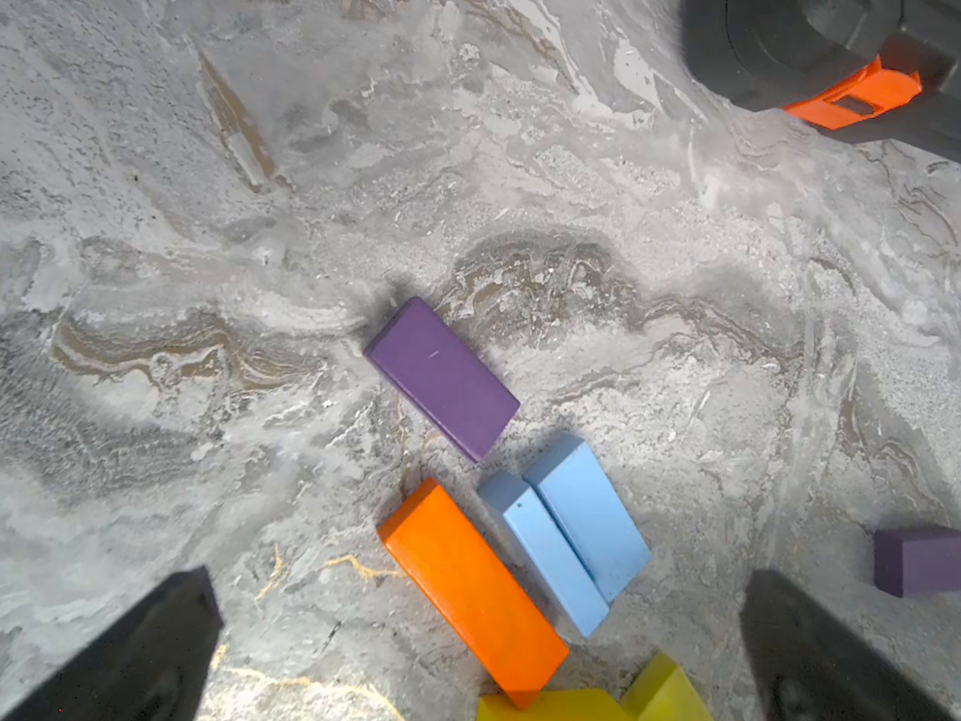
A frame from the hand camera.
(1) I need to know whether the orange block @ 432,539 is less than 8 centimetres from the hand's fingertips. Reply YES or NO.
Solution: NO
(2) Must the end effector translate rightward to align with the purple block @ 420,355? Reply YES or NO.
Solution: NO
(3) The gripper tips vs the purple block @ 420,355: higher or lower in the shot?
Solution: The gripper tips are lower in the shot.
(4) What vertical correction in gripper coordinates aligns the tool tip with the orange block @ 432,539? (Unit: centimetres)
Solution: It's 8.5 centimetres down in the gripper's frame.
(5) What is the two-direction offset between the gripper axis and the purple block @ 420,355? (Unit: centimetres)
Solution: It's 2.2 centimetres left and 2.9 centimetres down.
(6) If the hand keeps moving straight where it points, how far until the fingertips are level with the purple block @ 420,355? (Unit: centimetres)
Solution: 11.8 centimetres more.
